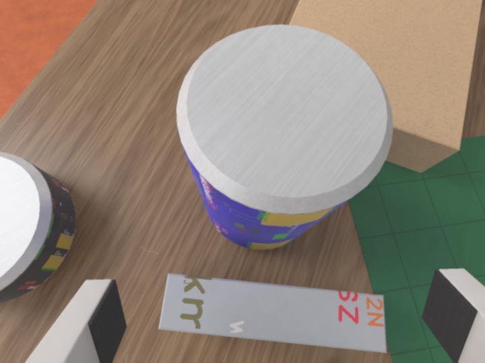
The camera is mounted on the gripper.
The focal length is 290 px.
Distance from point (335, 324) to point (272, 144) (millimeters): 91
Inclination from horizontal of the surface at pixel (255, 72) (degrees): 0
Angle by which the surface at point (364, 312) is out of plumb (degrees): 90
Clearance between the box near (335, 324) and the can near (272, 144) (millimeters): 20
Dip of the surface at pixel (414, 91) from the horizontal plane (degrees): 0
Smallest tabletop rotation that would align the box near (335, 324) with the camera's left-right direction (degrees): 6
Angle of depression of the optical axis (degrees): 71
